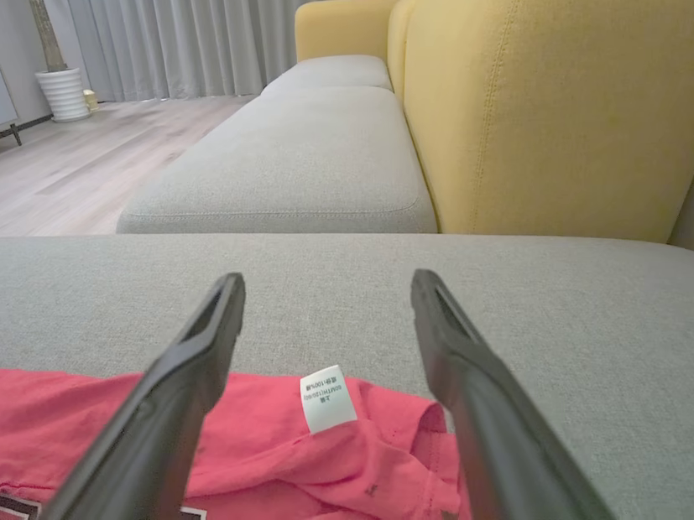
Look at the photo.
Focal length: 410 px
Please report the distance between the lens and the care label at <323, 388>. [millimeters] Approximately 220 millimeters.
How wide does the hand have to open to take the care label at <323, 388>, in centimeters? roughly 2.5 centimeters
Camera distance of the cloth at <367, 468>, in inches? Maybe 8.2 inches.
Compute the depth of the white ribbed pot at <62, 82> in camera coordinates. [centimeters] Around 313.1 centimeters.
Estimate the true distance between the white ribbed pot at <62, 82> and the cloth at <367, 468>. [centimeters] Looks like 382.0 centimeters.
